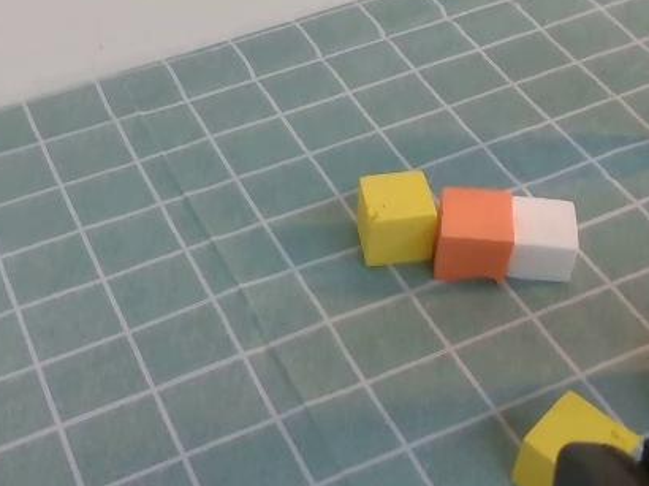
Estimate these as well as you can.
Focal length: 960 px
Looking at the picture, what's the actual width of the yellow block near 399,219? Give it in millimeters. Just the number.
41
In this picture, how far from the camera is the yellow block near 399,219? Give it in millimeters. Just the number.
495
